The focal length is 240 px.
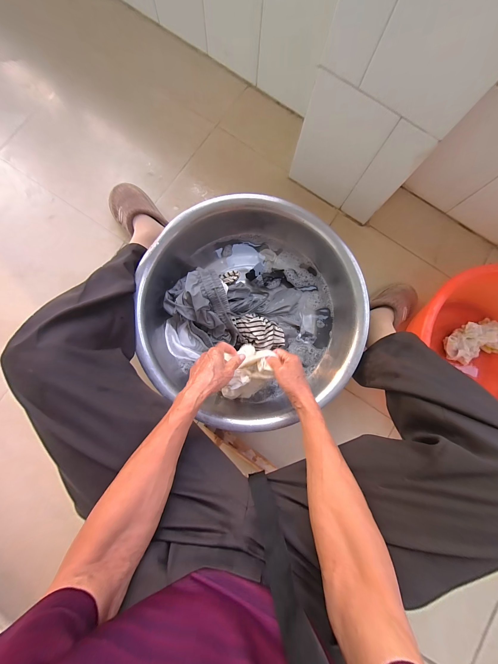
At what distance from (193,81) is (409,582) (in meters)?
1.358

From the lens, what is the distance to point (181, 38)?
82.1 centimetres

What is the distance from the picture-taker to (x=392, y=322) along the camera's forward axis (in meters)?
0.642

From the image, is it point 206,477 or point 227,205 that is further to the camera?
point 227,205

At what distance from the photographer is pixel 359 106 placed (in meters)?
0.516

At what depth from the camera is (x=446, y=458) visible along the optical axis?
33.1 cm

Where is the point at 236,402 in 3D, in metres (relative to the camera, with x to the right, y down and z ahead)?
(-0.036, 0.193, 0.648)

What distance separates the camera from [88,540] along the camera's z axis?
0.291 metres

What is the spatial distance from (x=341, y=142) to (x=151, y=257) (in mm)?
565

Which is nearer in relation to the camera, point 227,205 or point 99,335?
point 99,335

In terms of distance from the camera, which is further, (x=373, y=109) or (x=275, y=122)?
(x=275, y=122)

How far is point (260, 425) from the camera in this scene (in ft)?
1.760

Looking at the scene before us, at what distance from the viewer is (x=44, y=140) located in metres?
0.764

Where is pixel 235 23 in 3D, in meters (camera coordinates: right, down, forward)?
(-0.040, -0.915, 0.699)

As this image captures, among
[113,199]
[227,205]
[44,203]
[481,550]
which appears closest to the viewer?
[481,550]

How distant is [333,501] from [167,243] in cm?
61.8

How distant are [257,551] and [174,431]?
0.673ft

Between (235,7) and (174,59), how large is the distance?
259 millimetres

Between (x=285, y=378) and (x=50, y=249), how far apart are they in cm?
83.4

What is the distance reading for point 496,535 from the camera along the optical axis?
0.916 feet

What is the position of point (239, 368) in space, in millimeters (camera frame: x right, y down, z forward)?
(-22, 87, 557)

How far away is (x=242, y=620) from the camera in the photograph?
0.232 metres

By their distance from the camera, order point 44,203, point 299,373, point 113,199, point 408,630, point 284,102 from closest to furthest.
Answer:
point 408,630
point 299,373
point 113,199
point 44,203
point 284,102
